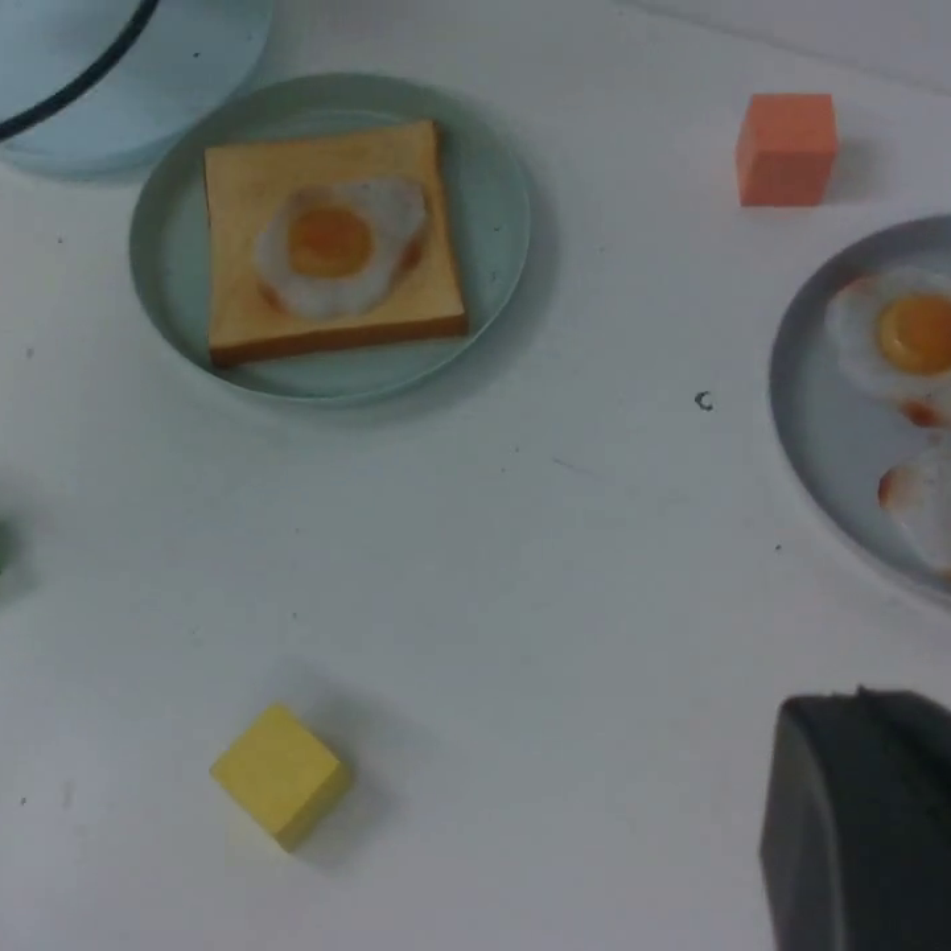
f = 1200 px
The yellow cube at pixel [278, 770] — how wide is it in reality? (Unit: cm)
~4.2 cm
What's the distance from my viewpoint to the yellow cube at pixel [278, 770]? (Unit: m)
~0.432 m
